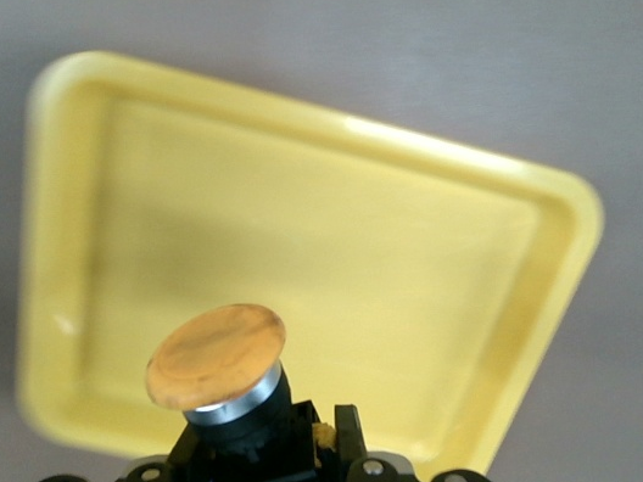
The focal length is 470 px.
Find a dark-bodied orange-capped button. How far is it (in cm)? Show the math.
Pixel: (223, 351)
Endpoints: (146, 380), (285, 333)
Apparent size = √((285 − 146)² + (380 − 333)²) = 147 px
True size ≈ 3.7 cm
Depth = focal length × true size / apparent size = 470 × 3.7 / 147 = 11.8 cm
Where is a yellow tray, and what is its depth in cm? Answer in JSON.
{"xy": [418, 262], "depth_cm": 31.6}
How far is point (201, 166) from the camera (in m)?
0.296
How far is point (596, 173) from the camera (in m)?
0.296
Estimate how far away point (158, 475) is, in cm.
11.4
